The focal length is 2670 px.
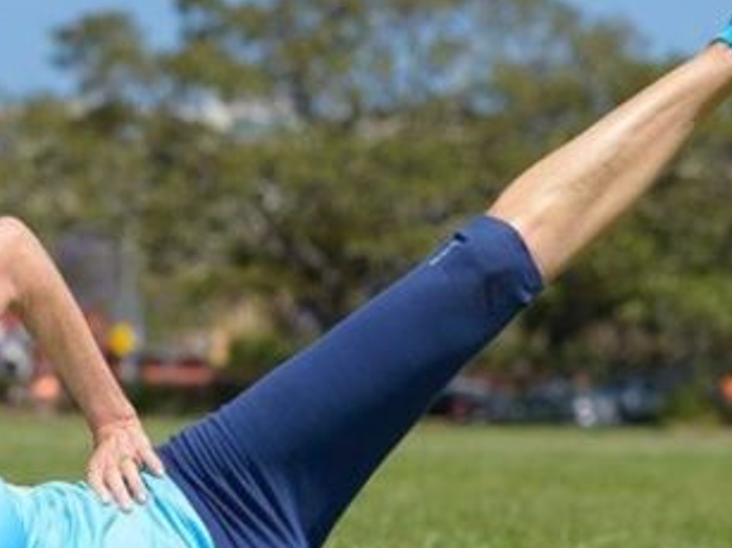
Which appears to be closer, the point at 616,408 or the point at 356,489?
the point at 356,489

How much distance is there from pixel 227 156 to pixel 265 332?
65.4 ft

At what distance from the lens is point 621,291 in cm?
5907

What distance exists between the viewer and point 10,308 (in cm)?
570

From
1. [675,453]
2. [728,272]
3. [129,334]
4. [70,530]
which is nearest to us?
[70,530]

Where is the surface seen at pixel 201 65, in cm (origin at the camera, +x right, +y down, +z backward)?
(-341, -432, -5530)

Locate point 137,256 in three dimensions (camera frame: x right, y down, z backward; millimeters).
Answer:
(-4900, -383, -56998)

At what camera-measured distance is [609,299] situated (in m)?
60.2

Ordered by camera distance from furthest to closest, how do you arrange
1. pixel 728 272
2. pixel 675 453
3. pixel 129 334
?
pixel 728 272 → pixel 129 334 → pixel 675 453

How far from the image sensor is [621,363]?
67235 mm

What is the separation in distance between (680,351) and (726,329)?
5.32 meters

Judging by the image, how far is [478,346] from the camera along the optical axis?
5179 millimetres

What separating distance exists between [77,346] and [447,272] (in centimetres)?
93

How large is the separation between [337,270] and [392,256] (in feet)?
6.66

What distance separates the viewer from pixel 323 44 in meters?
55.7

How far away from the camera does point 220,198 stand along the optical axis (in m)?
55.6

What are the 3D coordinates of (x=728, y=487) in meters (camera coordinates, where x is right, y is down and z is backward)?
(2.47, 1.46, -18.20)

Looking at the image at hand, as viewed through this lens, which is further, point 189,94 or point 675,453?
point 189,94

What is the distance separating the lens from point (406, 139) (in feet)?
181

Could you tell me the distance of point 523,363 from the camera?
224 feet

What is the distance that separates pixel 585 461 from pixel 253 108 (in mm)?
33607

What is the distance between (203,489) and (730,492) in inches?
490

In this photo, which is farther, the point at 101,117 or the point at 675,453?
the point at 101,117
